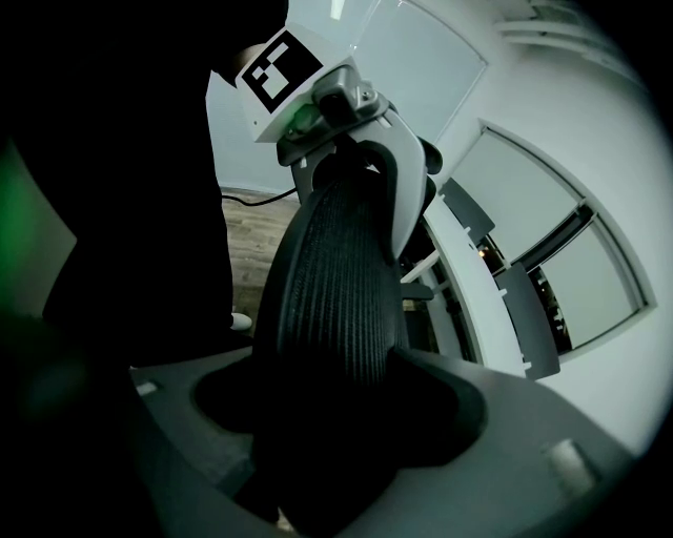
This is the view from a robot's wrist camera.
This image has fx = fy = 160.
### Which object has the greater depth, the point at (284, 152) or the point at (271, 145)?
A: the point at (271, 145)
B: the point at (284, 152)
A: the point at (271, 145)

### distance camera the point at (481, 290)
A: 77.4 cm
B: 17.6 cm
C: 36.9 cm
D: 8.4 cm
A: 77.4 cm

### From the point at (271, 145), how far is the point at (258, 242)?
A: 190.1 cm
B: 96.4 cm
B: 96.4 cm

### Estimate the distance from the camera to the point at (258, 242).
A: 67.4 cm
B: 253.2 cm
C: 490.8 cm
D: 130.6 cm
D: 130.6 cm

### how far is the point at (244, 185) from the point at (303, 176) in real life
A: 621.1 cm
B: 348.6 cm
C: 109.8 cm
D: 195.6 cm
D: 195.6 cm

